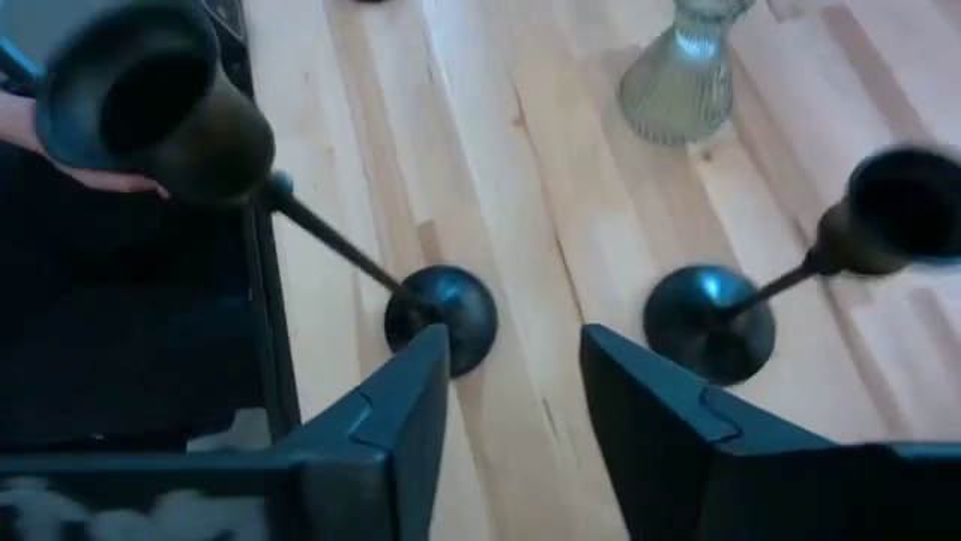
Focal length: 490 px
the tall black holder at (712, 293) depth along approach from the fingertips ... 14.3 cm.
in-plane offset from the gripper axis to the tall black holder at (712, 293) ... 11.5 cm right / 5.0 cm down.
